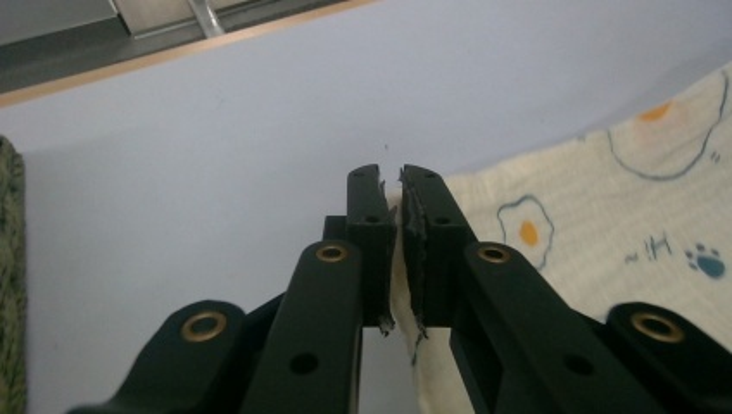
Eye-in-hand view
1. distance camera pixel x=558, y=226
About 163mm.
2. Distance from camera to pixel x=422, y=140 minus distance to pixel x=368, y=204: what is it?
About 114mm.
3. Is pixel x=218, y=135 nearer than 410mm to the camera or not? True or false?
True.
